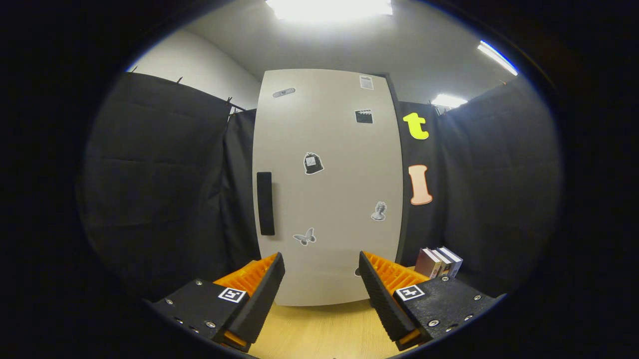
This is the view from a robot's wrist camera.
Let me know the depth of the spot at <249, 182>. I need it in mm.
1103 millimetres
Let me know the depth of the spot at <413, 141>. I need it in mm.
1060 millimetres
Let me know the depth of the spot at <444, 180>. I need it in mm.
950 millimetres
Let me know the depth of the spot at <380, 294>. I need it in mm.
79 millimetres
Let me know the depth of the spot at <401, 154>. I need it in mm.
351 millimetres
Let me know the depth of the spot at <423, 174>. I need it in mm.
1004 millimetres
